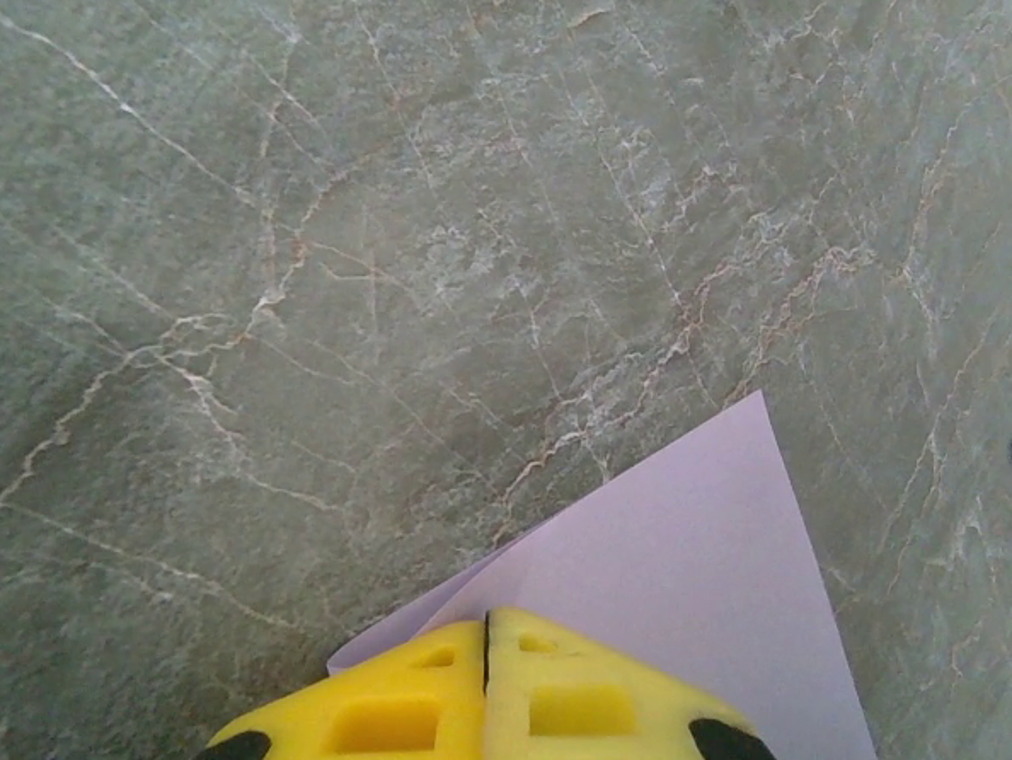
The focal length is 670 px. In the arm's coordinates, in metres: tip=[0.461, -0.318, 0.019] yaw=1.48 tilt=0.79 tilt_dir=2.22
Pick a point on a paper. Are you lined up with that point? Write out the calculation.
Paper: pixel (685, 564)
Spot straight below the gripper: (488, 644)
Error right in the picture ≈ 0.042 m
Error up in the picture ≈ 0.006 m
Picture right, in the arm's axes = (cos(yaw), sin(yaw)) = (cos(1.48), sin(1.48)) = (0.091, 0.996)
Picture up, in the arm's axes = (-sin(yaw), cos(yaw)) = (-0.996, 0.091)
Move = error right · picture right + error up · picture up = 0.042 · (0.091, 0.996) + 0.006 · (-0.996, 0.091) = (-0.002, 0.042) m
New position = tip + move = (0.461, -0.318) + (-0.002, 0.042) = (0.459, -0.276) m
Distance to move = √((-0.002)² + 0.042²) = 0.042 m
Lined up (within 0.02 m)? 0.042 ≥ 0.02, so no
